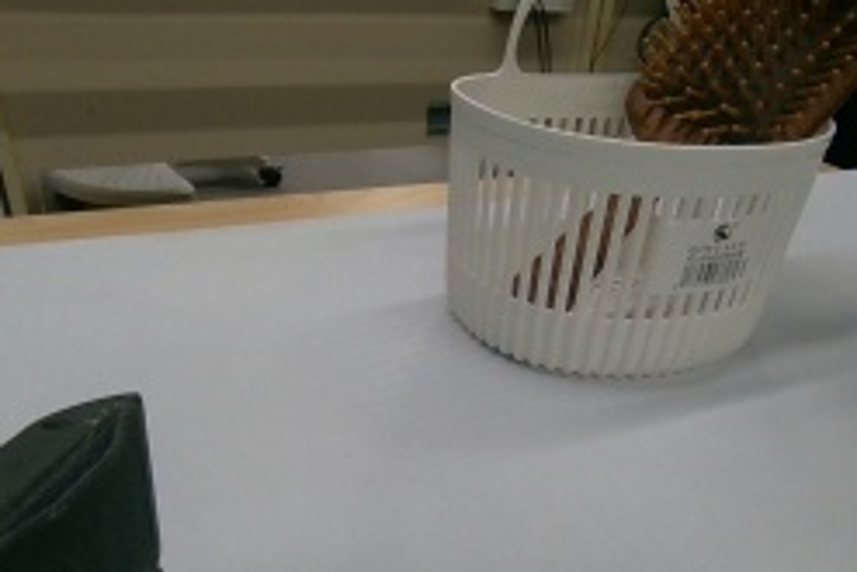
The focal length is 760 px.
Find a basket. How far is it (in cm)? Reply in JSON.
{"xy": [615, 237], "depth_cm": 27.7}
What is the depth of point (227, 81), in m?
1.37
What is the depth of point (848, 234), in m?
0.48
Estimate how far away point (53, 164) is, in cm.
132.5
